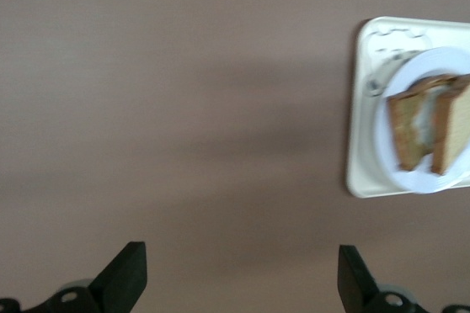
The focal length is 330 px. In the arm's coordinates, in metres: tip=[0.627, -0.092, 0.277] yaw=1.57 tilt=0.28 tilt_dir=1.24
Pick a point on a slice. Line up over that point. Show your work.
Slice: pixel (458, 106)
Going straight down, the gripper lands at: (199, 151)
Gap right in the picture ~ 0.318 m
Gap up in the picture ~ 0.053 m
Picture right, in the arm's axes = (cos(yaw), sin(yaw)) = (cos(1.57), sin(1.57)) = (0.001, 1.000)
Picture up, in the arm's axes = (-sin(yaw), cos(yaw)) = (-1.000, 0.001)
Move = gap right * picture right + gap up * picture up = 0.318 * (0.001, 1.000) + 0.053 * (-1.000, 0.001) = (-0.053, 0.318) m
Target = tip + move = (0.627, -0.092) + (-0.053, 0.318) = (0.574, 0.226) m
Length of the move = sqrt((-0.053)**2 + 0.318**2) = 0.322 m
Lined up before the move (within 0.02 m)? 0.322 >= 0.02, so no
